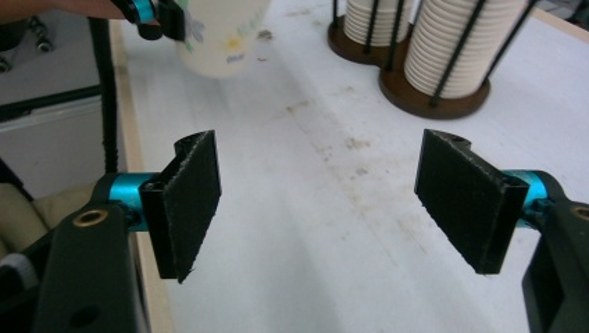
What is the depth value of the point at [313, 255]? approx. 20.3 cm
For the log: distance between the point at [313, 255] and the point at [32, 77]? approx. 195.0 cm
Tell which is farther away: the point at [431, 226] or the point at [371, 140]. the point at [371, 140]
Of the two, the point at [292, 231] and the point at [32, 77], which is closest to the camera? the point at [292, 231]
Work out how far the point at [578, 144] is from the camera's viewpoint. approx. 25.6 cm
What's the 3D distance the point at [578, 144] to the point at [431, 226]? approx. 16.3 cm
